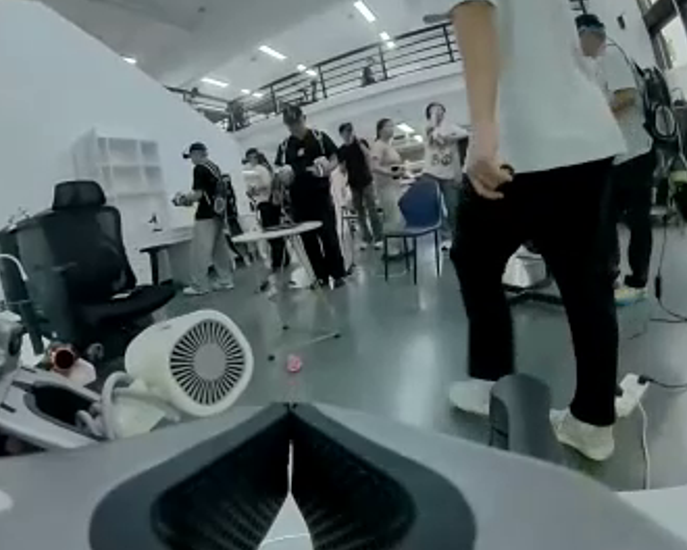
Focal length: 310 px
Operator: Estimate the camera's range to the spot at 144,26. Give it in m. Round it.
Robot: 4.76 meters
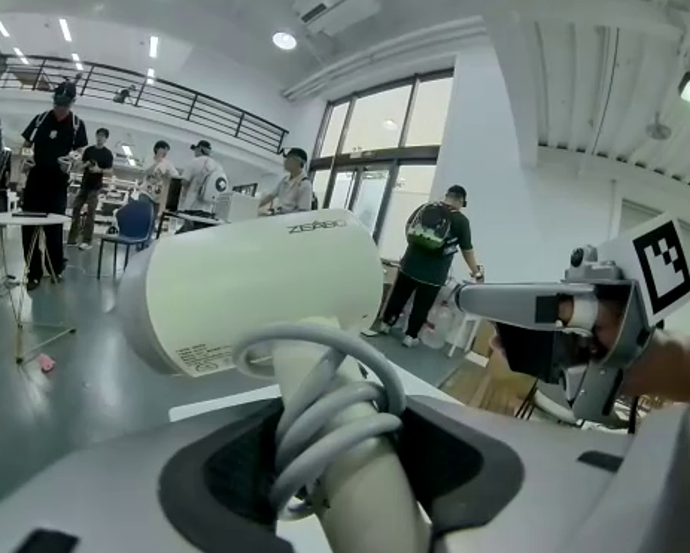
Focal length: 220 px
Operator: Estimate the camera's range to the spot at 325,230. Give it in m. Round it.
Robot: 0.11 meters
